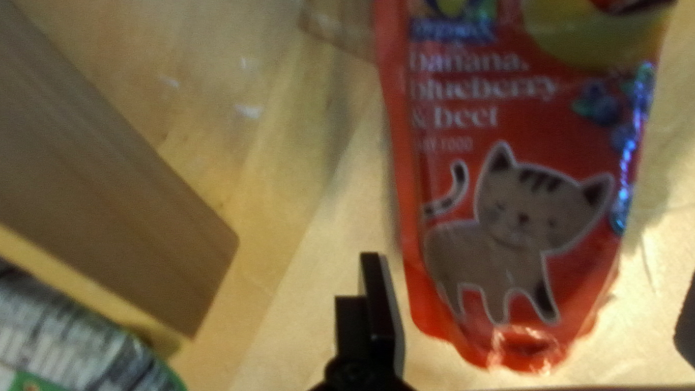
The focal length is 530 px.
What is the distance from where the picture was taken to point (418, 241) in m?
0.160

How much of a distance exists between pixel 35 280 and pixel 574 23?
6.14 inches

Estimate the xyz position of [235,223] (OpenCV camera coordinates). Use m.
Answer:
(-0.040, 0.010, 0.188)

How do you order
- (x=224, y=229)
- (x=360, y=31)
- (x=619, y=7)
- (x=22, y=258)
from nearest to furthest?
(x=22, y=258) → (x=619, y=7) → (x=360, y=31) → (x=224, y=229)

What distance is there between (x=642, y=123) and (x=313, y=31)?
9.1 cm

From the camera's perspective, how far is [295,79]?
6.54 inches

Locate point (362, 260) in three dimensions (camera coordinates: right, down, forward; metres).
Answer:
(0.004, 0.017, 0.139)

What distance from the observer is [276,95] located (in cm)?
16.8

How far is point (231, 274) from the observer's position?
0.196m

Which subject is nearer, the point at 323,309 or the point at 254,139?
the point at 254,139

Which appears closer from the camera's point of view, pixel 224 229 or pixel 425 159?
pixel 425 159

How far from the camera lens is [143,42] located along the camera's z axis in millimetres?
164

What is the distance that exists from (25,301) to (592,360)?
0.191 meters

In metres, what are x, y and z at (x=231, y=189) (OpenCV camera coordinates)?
(-0.040, -0.002, 0.182)

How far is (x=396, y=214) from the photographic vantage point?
182mm

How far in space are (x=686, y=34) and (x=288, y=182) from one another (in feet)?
0.397

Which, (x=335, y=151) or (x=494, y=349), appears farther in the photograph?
(x=335, y=151)

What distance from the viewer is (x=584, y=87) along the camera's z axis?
0.459ft

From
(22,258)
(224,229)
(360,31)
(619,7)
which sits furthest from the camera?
(224,229)

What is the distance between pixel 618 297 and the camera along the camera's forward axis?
0.189 metres

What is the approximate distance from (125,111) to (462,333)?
127 mm

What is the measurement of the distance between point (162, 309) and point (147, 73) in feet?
0.249

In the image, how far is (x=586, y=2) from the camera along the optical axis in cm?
13.9
